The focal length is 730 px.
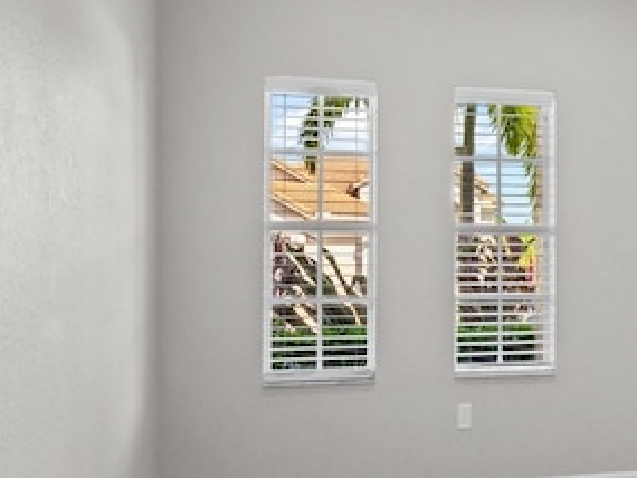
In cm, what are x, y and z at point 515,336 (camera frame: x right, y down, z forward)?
(107, 53, 387)

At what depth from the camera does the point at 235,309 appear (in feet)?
12.4

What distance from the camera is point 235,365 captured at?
12.4 ft

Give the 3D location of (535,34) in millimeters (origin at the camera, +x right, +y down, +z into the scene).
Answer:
(1185, -1119, 3882)

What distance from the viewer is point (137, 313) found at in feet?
10.8

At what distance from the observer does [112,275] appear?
288 cm

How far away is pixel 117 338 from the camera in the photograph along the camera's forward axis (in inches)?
116

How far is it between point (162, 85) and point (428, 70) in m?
1.33

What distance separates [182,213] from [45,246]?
63.9 inches

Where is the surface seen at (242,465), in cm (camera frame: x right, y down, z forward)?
(-35, 113, 376)

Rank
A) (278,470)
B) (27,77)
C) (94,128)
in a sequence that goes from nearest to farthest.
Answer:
(27,77), (94,128), (278,470)

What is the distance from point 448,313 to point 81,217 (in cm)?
199

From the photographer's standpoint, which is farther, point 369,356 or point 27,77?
point 369,356

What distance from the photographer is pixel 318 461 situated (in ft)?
12.4

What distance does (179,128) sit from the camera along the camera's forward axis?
3.79m

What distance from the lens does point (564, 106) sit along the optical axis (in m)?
3.88

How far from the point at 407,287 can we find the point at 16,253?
2.21 meters

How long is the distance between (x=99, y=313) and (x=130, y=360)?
0.53 meters

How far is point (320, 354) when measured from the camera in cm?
380

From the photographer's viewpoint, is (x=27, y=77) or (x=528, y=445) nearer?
(x=27, y=77)

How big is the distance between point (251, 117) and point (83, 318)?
1.61 metres

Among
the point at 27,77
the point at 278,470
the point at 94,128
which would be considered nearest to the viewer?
the point at 27,77
